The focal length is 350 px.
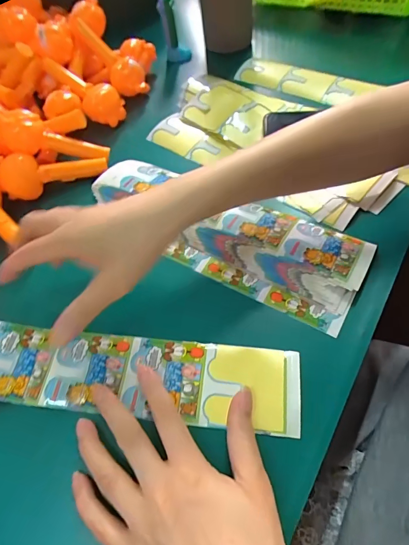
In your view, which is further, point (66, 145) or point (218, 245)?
point (66, 145)

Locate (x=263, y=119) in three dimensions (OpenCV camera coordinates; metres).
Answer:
(0.071, -0.183, 0.418)

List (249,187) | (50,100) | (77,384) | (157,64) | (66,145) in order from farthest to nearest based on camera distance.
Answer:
(157,64) → (50,100) → (66,145) → (77,384) → (249,187)

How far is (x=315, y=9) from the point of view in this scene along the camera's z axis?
1.806 feet

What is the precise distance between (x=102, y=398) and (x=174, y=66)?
0.494m

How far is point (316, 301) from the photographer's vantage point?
29.6cm

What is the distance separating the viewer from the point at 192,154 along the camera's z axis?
41.2cm

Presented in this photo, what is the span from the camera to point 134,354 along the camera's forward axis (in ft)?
0.948

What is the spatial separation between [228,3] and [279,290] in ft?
1.655

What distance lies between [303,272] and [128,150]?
279 millimetres

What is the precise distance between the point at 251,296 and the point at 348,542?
234mm

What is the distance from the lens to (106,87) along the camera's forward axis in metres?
0.444

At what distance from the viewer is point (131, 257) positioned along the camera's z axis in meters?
0.238

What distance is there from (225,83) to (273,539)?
0.480 metres

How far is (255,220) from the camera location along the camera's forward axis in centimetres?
33.2

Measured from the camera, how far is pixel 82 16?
476 mm

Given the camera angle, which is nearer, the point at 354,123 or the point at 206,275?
the point at 354,123

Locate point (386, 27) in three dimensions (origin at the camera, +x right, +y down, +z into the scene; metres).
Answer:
(0.278, -0.375, 0.532)

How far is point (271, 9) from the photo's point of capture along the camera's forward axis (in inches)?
22.84

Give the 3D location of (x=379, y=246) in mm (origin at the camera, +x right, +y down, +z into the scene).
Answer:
(161, -24, 320)

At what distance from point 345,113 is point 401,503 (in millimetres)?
324

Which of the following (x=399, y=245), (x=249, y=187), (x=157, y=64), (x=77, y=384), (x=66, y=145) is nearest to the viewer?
(x=249, y=187)
